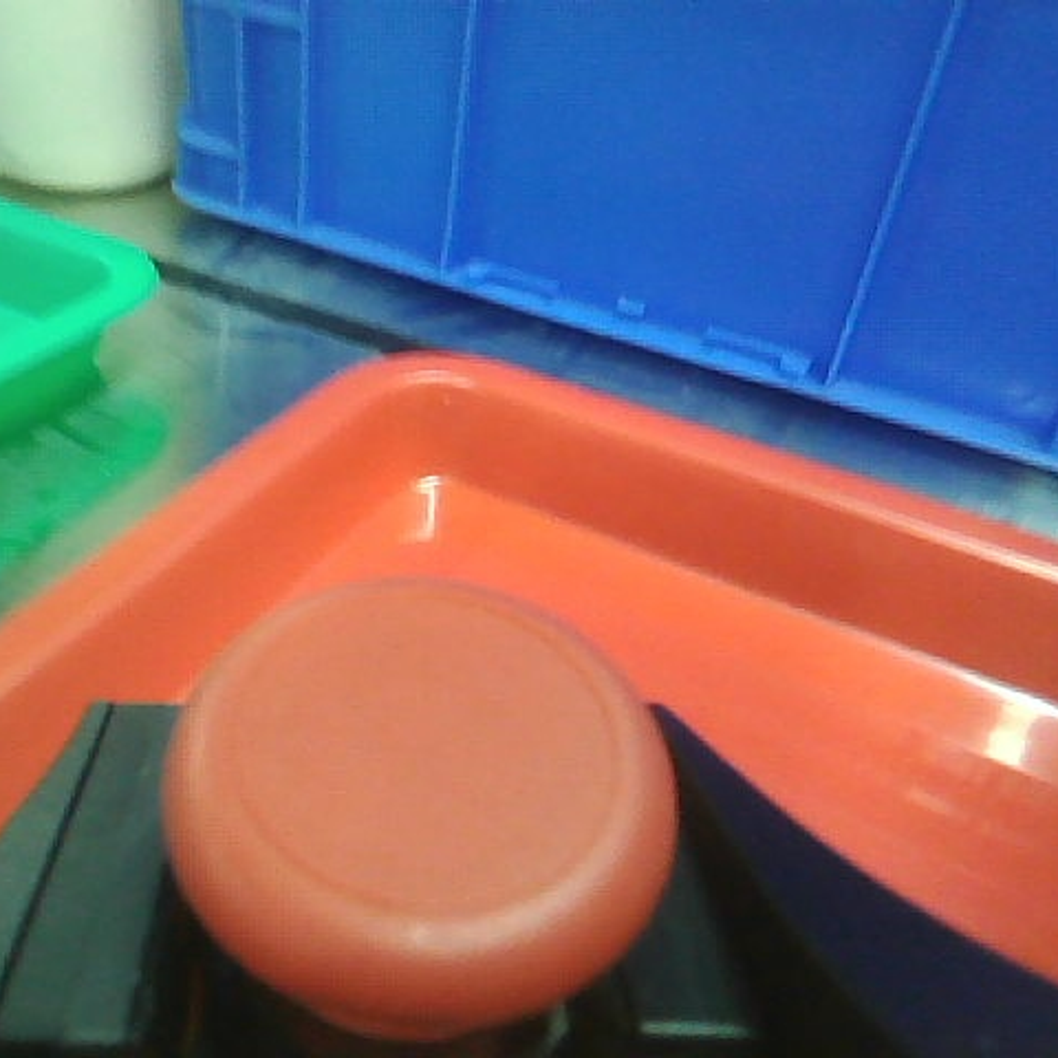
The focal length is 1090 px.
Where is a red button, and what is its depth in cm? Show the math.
Pixel: (422, 787)
Endpoints: (205, 679), (634, 936)
Span in pixels = √((634 − 205)² + (936 − 679)²) = 500 px
Physical span ≈ 3.7 cm
Distance from the camera = focal length × physical span ÷ span in pixels = 1090 × 3.7 ÷ 500 = 8.1 cm
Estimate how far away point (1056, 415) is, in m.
0.32
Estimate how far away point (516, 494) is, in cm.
30.0
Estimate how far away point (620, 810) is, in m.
0.08
